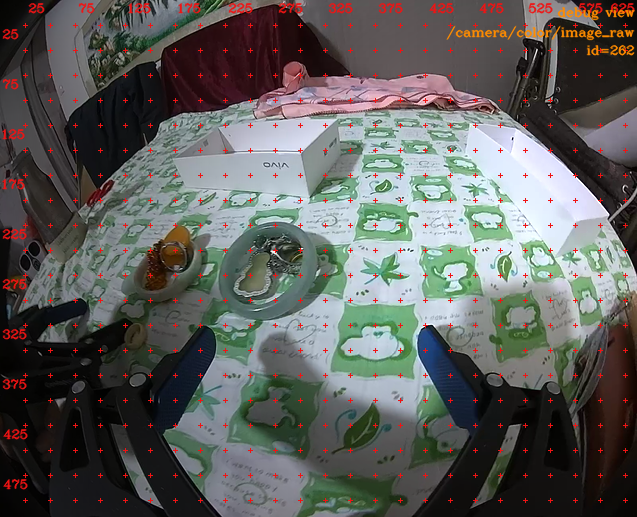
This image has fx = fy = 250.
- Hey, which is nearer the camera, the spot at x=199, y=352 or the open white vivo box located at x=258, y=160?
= spot at x=199, y=352
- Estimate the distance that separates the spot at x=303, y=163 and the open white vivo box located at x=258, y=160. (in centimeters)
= 4.4
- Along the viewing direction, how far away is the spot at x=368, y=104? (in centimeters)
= 37.4
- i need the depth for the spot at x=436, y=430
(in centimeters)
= 8.8
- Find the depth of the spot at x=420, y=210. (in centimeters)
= 18.9
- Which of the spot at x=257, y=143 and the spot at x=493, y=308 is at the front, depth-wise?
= spot at x=493, y=308
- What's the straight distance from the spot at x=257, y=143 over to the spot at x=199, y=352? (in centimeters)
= 27.9
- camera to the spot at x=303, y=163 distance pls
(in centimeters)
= 19.5
